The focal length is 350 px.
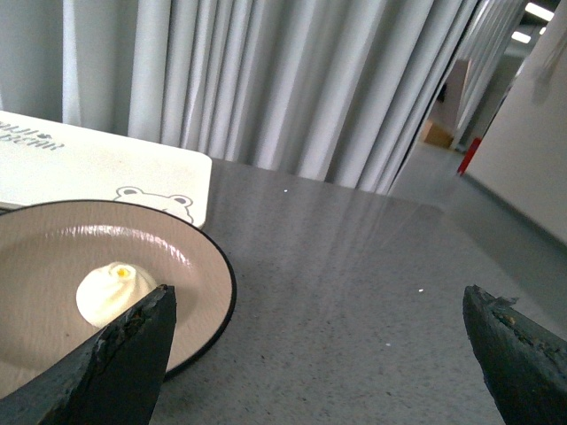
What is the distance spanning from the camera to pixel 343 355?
0.341 metres

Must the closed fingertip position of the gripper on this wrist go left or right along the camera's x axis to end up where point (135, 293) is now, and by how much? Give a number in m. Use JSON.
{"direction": "left", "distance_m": 0.119}

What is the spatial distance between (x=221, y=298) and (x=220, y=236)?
173 millimetres

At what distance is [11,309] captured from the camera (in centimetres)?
25.6

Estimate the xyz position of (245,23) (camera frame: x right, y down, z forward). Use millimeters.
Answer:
(-62, -318, 576)

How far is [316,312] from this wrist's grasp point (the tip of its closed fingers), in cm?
29.7

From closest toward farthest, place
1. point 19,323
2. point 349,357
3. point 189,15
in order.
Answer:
point 19,323
point 349,357
point 189,15

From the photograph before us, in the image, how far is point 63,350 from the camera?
0.242m

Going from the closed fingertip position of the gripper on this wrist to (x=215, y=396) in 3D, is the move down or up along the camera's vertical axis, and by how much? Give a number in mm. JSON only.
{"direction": "down", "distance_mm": 114}

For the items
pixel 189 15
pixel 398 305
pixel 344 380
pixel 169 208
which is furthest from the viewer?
pixel 189 15

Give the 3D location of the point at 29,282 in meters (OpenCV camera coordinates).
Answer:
(-0.203, 0.053, 0.279)

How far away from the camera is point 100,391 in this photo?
66 mm

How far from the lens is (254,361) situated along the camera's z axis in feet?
1.001

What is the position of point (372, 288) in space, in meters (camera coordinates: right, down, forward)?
(0.115, 0.093, 0.458)

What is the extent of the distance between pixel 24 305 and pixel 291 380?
218 millimetres

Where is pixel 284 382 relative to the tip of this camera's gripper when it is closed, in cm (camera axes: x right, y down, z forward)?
(-0.7, 11.7, 19.6)

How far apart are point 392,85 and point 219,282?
52.9 cm

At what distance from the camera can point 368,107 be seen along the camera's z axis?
0.690 metres

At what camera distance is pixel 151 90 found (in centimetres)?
62.8

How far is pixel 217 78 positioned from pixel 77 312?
482mm

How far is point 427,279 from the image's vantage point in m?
0.518

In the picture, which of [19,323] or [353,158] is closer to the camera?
[19,323]

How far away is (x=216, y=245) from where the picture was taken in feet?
1.152

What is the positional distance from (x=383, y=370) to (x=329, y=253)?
194 mm

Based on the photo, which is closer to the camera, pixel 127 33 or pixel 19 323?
pixel 19 323

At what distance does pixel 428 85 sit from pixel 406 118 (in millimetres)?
70

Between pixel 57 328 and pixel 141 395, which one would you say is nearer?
pixel 141 395
